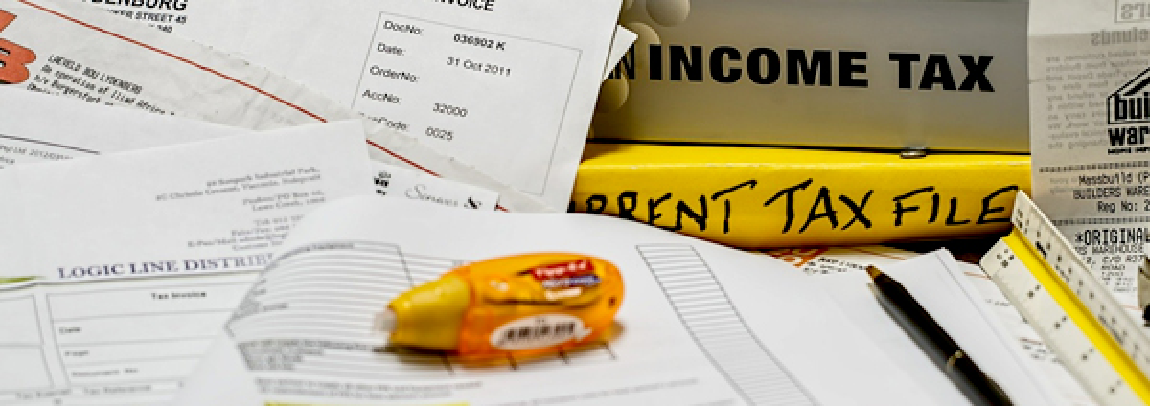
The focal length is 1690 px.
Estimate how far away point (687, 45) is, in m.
0.591
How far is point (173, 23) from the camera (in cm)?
58.4
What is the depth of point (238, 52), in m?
0.580
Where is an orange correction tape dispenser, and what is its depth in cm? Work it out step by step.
Pixel: (508, 307)
Edges: (376, 324), (621, 292)
Apparent size = √((621 − 376)² + (324 − 292)²) = 247 px
Real size ≈ 7.0 cm
Depth = focal length × real size ÷ apparent size = 1690 × 7.0 ÷ 247 = 47.9 cm
